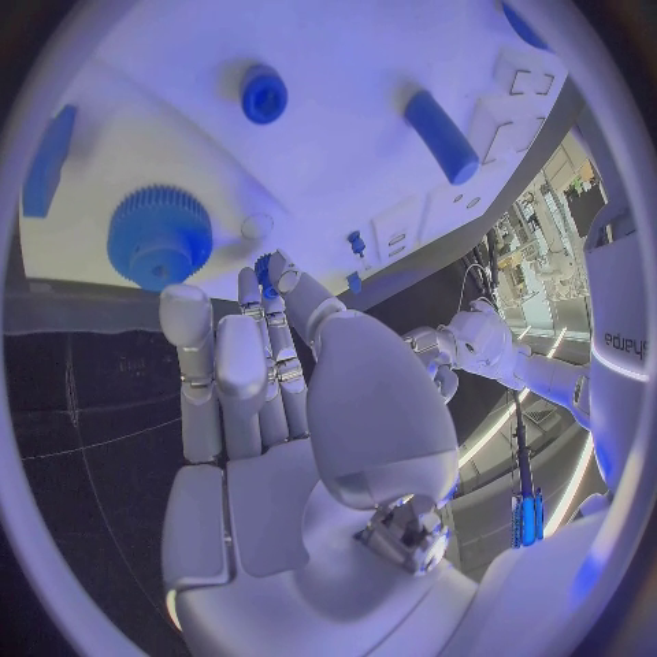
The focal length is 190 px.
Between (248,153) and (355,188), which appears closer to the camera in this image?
(248,153)

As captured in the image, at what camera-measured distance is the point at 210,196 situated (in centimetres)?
7.7

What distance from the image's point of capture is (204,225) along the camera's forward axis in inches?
3.19

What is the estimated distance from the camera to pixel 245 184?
0.082m

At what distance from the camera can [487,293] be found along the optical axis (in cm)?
59.4

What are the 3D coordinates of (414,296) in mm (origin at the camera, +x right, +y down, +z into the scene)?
(370, -102, 686)

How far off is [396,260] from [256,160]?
29.2 cm

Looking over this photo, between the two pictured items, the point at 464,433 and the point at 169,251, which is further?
the point at 464,433

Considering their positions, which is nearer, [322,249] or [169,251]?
[169,251]

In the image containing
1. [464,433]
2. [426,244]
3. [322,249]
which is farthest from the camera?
[464,433]

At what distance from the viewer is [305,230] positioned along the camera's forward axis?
0.144 m

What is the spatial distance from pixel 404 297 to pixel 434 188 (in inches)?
23.13

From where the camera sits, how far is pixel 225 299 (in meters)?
0.186

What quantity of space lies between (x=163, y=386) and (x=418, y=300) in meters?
1.029

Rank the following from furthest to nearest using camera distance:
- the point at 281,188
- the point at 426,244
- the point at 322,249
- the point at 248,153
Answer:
1. the point at 426,244
2. the point at 322,249
3. the point at 281,188
4. the point at 248,153

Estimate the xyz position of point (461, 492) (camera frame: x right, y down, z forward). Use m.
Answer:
(2.277, 2.150, 2.028)

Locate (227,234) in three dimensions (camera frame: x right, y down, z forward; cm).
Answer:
(-6.4, -5.0, 10.9)

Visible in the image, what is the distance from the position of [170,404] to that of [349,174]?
2.532 ft

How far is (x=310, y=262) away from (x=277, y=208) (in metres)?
0.089

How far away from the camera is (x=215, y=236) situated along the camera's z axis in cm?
10.4

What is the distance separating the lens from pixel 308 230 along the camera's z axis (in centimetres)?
14.6

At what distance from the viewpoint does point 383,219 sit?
0.533ft
